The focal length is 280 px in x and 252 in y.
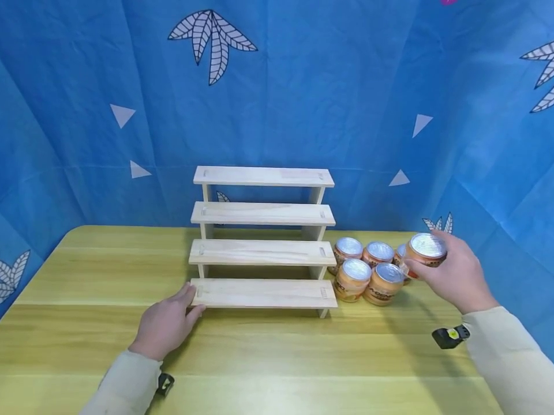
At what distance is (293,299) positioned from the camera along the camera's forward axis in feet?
1.854

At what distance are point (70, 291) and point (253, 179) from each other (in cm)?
48.9

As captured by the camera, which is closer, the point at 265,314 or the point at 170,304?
the point at 170,304

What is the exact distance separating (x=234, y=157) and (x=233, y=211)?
5.74 inches

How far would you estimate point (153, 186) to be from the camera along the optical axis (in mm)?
676

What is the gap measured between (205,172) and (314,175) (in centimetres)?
23.7

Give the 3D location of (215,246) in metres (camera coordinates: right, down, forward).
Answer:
(-0.129, 0.092, 0.579)

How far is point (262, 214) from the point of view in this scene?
594 millimetres

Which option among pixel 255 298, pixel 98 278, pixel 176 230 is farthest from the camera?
pixel 176 230

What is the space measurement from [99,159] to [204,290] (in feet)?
1.343

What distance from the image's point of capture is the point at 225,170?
0.619 meters

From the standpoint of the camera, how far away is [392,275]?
0.600 m

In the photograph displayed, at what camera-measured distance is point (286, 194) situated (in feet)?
2.373

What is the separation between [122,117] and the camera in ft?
1.823

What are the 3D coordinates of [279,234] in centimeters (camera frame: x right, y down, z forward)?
(0.5, 8.3, 76.7)

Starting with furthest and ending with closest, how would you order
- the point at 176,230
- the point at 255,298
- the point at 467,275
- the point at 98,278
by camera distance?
the point at 176,230
the point at 98,278
the point at 255,298
the point at 467,275

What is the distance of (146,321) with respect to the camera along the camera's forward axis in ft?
1.478

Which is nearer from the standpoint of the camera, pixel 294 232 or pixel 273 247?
pixel 273 247

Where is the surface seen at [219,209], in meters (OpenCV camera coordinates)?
(-0.123, 0.005, 0.592)

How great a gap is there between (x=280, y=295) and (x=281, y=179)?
0.268 meters

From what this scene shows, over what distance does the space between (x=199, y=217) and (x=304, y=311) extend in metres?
0.309

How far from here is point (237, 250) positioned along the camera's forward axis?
580 millimetres
